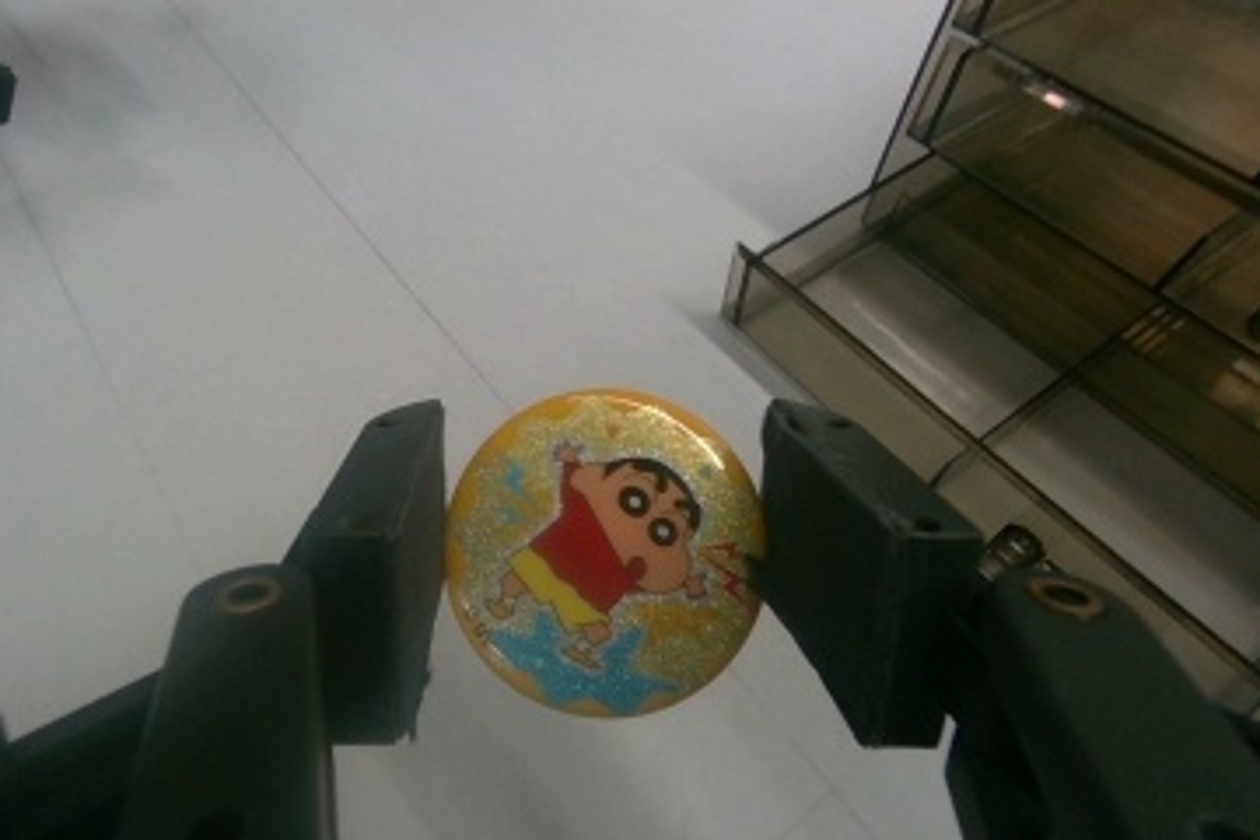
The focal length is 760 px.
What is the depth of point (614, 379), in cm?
22.2
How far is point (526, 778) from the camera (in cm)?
16.3
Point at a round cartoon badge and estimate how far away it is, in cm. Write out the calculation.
Pixel: (603, 526)
Edge pixels: (605, 393), (605, 715)
Size in the image = 715 - 393 = 322 px
Real size ≈ 3.5 cm
Depth = focal length × real size / size in the image = 760 × 3.5 / 322 = 8.3 cm
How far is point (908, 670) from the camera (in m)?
0.070
